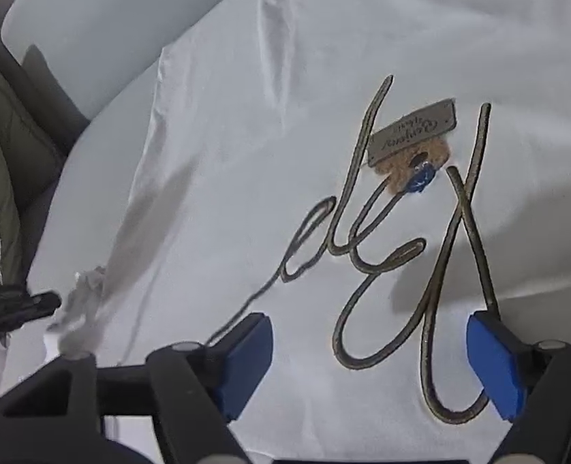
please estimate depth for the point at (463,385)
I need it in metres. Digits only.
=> 0.152
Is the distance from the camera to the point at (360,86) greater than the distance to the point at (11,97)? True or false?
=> false
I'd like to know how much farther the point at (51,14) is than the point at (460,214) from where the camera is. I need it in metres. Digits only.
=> 0.523
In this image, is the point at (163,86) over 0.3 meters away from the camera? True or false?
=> true
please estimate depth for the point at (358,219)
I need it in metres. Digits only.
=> 0.224
